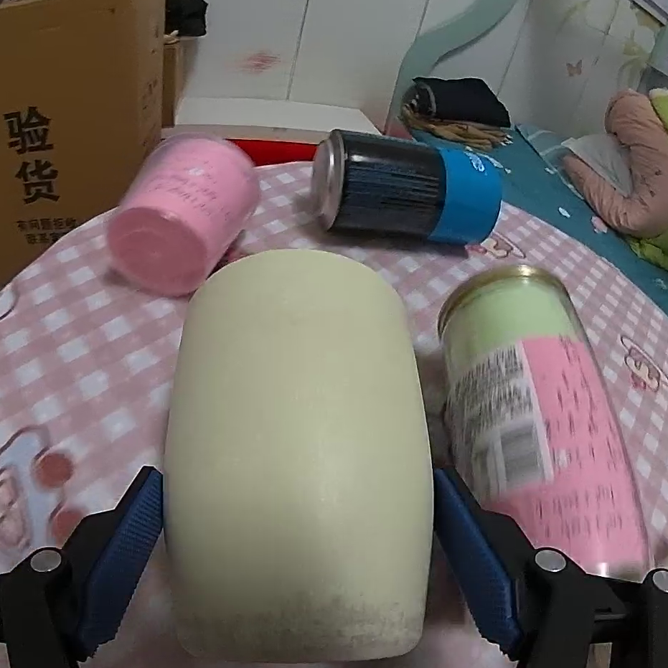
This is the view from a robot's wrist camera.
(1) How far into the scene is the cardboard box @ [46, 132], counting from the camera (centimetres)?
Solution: About 67.3 centimetres
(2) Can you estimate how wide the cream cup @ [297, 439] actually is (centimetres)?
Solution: About 6.8 centimetres
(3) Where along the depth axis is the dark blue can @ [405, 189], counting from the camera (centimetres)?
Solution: About 23.5 centimetres
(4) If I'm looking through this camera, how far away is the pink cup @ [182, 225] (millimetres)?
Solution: About 184 millimetres
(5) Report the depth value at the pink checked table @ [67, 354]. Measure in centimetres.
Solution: About 18.4 centimetres
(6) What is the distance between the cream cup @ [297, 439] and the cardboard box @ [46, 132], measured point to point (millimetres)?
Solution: About 884 millimetres
